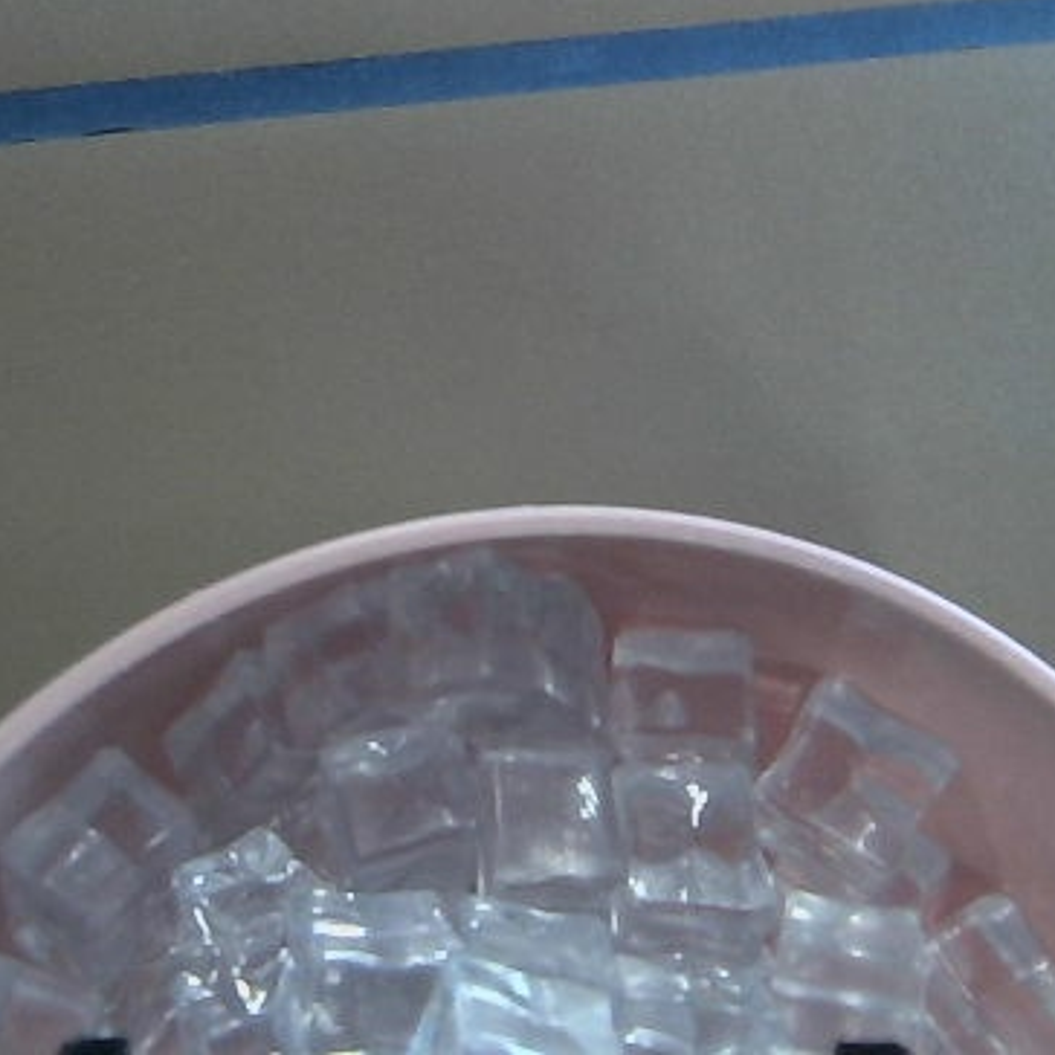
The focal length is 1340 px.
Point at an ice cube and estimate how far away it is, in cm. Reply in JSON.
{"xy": [679, 679], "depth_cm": 21.2}
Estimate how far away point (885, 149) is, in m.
0.268
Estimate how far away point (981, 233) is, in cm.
26.9
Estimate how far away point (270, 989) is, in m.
0.201
